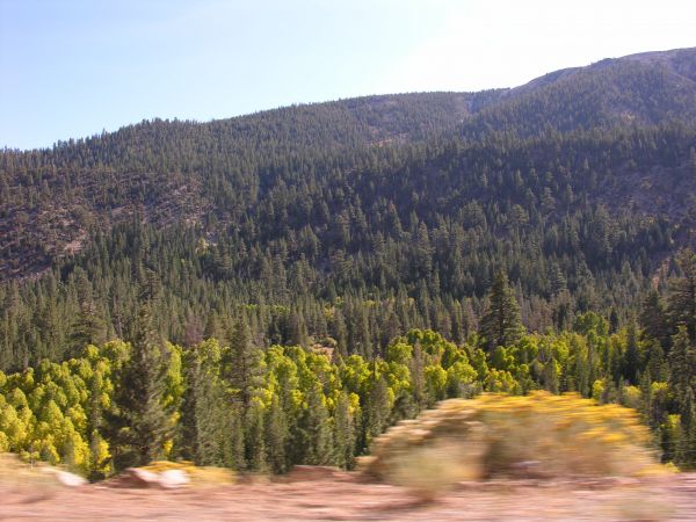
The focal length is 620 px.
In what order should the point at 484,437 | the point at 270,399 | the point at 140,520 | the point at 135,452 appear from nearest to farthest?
the point at 140,520 → the point at 484,437 → the point at 135,452 → the point at 270,399

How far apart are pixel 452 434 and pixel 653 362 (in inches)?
2351

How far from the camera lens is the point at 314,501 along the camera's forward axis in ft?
19.3

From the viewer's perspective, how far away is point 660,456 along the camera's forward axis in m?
6.83

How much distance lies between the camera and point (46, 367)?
6956cm

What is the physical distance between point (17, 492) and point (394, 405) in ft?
145

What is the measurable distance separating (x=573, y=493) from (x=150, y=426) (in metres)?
27.6

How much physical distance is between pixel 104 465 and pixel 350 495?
42.3 metres

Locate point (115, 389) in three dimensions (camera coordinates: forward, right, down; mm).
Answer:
(31859, -12012, 6620)

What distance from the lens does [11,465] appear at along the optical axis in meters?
6.78

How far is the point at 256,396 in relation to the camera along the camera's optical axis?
2124 inches

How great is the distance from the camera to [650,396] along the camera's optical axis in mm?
45500

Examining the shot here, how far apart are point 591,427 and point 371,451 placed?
237 centimetres

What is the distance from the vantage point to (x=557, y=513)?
16.7 ft

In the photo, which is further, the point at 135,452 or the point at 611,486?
the point at 135,452

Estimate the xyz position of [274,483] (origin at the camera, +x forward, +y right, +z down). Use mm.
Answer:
(6695, -799, 2411)

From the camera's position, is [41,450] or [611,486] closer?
[611,486]

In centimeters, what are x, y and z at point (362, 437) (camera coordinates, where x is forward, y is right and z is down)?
(5169, 121, 1482)

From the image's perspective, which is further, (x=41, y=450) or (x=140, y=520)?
(x=41, y=450)

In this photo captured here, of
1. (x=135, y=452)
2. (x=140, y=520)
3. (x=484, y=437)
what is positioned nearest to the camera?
(x=140, y=520)

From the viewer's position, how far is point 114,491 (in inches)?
248

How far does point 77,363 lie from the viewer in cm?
7019

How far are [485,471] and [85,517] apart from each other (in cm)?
384
